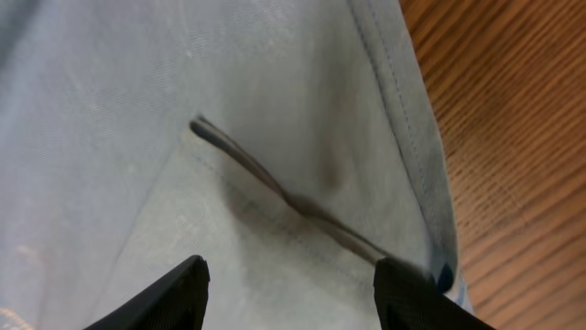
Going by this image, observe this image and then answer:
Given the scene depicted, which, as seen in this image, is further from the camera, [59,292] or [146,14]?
[59,292]

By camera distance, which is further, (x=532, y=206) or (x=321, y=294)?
(x=321, y=294)

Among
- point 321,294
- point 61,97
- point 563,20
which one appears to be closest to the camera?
point 563,20

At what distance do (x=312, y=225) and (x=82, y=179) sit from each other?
106 mm

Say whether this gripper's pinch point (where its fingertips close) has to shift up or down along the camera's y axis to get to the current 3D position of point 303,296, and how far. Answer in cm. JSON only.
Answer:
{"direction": "down", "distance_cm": 3.1}

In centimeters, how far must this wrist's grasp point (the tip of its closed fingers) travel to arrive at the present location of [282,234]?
4.1

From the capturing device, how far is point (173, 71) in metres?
0.113

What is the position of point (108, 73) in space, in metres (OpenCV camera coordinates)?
(-0.071, -0.035, 0.116)

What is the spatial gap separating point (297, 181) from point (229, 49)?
5.8 cm

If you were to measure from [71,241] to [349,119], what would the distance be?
147 millimetres

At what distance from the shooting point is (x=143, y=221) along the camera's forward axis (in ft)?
0.456

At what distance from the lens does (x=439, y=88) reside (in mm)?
108

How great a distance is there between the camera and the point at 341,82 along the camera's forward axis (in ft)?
0.361

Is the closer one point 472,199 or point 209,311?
point 472,199

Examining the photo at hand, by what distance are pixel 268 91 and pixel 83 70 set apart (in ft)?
0.242

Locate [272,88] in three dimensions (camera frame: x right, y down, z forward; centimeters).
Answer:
(-0.7, -2.9, 11.3)

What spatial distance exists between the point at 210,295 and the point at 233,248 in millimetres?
33

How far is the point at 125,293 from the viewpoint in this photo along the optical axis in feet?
0.513

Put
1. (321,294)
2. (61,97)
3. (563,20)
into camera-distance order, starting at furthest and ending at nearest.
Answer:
(321,294), (61,97), (563,20)

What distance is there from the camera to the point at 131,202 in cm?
13.6

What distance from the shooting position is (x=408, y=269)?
137 millimetres

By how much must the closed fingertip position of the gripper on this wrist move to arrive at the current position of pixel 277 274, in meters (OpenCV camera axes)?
(-0.006, 0.019, 0.049)

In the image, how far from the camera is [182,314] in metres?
0.076

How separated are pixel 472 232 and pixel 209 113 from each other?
0.123 metres

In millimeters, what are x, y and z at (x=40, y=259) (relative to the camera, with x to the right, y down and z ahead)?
(-130, 50, 153)

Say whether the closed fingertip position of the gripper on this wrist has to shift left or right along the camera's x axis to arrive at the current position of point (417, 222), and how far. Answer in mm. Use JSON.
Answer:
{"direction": "right", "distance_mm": 55}

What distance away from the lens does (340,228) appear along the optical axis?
13.2 centimetres
